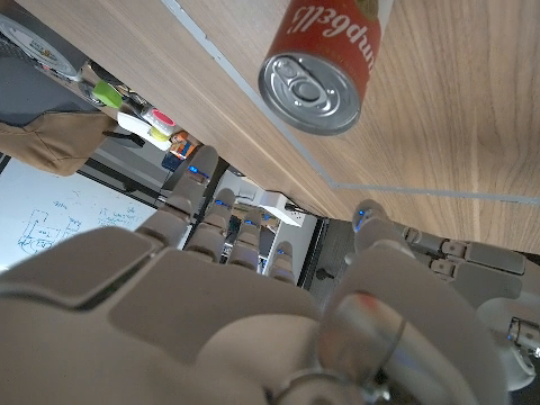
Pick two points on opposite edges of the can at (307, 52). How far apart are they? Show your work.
True size ~ 5.9 cm
Edge pixels: (272, 42), (370, 72)
Size in pixels = sqrt((370 - 272)**2 + (72 - 42)**2) = 102 px
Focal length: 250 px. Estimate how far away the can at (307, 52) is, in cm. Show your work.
Depth = focal length * true size / size in pixels = 250 * 5.9 / 102 = 14.5 cm
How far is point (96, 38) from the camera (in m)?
0.36
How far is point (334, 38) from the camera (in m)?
0.13
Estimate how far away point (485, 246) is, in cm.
25.2
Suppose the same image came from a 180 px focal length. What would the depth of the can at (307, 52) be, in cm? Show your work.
Depth = focal length * true size / size in pixels = 180 * 5.9 / 102 = 10.4 cm
